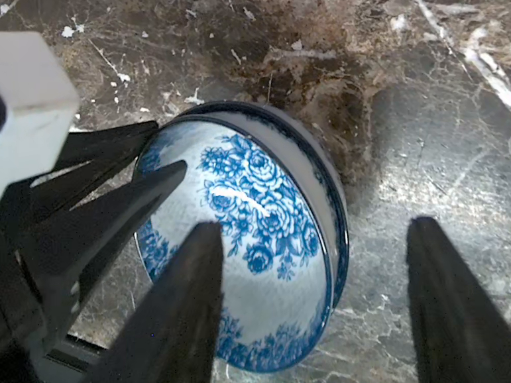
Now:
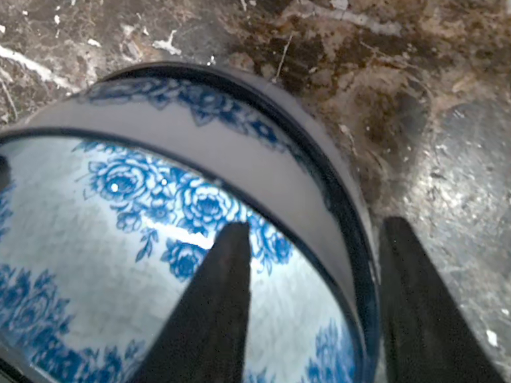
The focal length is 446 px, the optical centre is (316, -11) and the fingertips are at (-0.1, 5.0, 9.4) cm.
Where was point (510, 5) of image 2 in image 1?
[392, 25]
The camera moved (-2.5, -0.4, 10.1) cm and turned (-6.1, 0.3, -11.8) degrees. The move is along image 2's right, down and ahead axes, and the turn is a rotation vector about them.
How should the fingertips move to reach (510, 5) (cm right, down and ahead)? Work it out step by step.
In image 1: (392, 25)
Lens distortion: small
With the camera's turn undone = (392, 25) rotated by (6.1, -0.3, 11.8) degrees = (385, -8)
Shift in x = 385 − 510 = -125 px
Pixels from centre = 385 − 316 = 69 px
Depth = (focal length × move right − pixels from centre × move ahead) ÷ shift = (446 × (-2.5) − 69 × 10.1) ÷ (-125) = (-1115 − 696.9) ÷ (-125) = -1811.9 ÷ (-125) = 14.5 cm
Right of the camera = (x − centre x) × depth ÷ focal length = (510 − 316) × 14.5 ÷ 446 = 6.3 cm
Down from the camera = (y − centre y) × depth ÷ focal length = (5 − (-11)) × 14.5 ÷ 446 = 0.5 cm
From the fingertips = (right, down, depth) − fingertips = (6.3, 0.5, 14.5) − (-0.1, 5.0, 9.4) = (6.4, -4.5, 5.1) cm
Between the fingers? no
